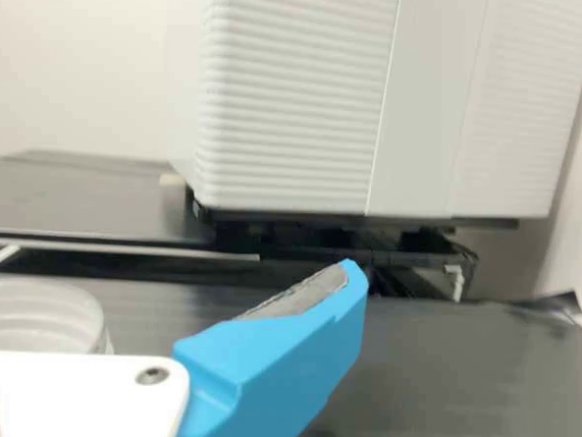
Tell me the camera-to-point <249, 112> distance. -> about 295 mm
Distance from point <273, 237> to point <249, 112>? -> about 138 mm
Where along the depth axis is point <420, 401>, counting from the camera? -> about 183 mm
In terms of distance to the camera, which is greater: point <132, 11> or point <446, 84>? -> point <132, 11>
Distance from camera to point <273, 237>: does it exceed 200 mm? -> yes
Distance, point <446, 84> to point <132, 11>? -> about 838 mm
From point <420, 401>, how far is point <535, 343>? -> about 98 mm
